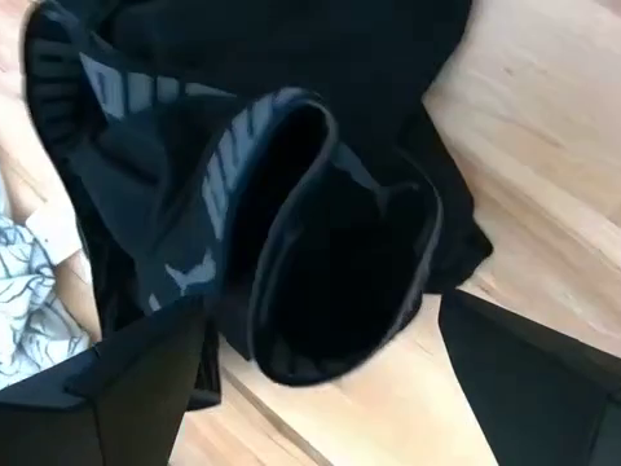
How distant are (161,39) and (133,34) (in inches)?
0.46

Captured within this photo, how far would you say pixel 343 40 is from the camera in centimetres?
12.9

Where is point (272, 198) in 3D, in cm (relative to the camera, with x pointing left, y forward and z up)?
(1.0, 11.3, 0.9)

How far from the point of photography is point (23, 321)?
0.888ft

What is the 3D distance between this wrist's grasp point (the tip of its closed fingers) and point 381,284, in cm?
3.5

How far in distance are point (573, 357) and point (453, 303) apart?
34mm

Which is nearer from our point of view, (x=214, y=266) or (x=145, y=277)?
(x=214, y=266)

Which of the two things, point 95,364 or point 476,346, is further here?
point 476,346

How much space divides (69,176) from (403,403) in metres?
0.17

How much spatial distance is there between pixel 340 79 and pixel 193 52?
1.87 inches

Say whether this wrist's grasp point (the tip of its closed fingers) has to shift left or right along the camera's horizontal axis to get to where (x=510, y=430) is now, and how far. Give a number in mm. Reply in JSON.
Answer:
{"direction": "right", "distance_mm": 33}

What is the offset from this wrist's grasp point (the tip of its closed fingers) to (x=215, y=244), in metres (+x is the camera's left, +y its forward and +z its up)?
(0.033, 0.013, 0.017)

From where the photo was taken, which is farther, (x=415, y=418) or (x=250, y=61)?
(x=415, y=418)

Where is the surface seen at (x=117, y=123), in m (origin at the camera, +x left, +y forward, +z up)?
(0.066, 0.139, 0.037)

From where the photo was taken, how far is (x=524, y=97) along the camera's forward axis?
0.13 metres

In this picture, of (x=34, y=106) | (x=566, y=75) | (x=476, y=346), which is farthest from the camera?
(x=34, y=106)

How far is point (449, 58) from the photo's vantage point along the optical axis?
13.6cm

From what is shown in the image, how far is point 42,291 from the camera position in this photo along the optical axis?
26.5cm

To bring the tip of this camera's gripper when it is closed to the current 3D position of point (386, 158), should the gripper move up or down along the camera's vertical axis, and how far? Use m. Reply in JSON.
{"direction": "up", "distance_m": 0.044}

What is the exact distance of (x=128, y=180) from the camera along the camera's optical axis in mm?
147

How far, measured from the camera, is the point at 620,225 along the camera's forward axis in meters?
0.13

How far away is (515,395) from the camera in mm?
79

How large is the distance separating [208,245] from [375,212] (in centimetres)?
5.5

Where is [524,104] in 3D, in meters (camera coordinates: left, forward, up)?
(-0.066, 0.131, 0.039)

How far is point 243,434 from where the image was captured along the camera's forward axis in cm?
25.3

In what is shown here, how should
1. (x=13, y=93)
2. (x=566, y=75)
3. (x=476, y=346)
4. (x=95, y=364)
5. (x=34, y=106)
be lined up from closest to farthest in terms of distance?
(x=95, y=364) < (x=476, y=346) < (x=566, y=75) < (x=34, y=106) < (x=13, y=93)
